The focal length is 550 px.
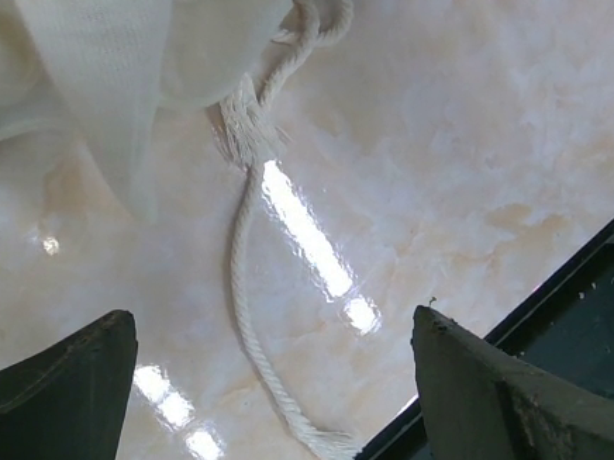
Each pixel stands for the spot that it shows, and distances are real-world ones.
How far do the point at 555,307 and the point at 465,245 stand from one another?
0.069m

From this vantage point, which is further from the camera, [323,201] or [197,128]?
[323,201]

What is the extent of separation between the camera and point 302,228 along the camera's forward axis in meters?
0.253

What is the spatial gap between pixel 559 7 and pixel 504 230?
0.407ft

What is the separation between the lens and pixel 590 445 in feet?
0.215

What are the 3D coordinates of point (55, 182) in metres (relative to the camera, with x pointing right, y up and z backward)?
(-0.100, 0.019, -0.213)

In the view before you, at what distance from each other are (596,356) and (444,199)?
0.133 meters

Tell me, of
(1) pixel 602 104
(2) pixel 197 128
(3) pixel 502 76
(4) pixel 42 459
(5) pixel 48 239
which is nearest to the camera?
(4) pixel 42 459

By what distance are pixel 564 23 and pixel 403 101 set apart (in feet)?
0.363

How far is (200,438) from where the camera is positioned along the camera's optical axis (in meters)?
0.236

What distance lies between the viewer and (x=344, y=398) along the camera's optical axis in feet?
0.860

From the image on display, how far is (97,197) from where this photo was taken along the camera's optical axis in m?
0.219

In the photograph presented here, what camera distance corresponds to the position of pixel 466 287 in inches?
11.32

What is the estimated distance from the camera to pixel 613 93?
1.061 ft

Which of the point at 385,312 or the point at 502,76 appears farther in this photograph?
the point at 502,76

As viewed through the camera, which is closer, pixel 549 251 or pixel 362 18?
pixel 362 18

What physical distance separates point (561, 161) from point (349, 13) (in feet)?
0.468

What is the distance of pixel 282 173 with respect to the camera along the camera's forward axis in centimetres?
24.9

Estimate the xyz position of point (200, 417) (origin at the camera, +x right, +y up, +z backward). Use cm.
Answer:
(-4.7, -8.2, -23.6)

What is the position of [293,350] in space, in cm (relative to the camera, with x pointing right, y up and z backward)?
(-0.6, -5.6, -25.2)

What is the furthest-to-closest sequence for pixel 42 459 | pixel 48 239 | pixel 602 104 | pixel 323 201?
1. pixel 602 104
2. pixel 323 201
3. pixel 48 239
4. pixel 42 459

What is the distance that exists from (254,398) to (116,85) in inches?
6.52

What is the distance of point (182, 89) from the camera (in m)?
0.162
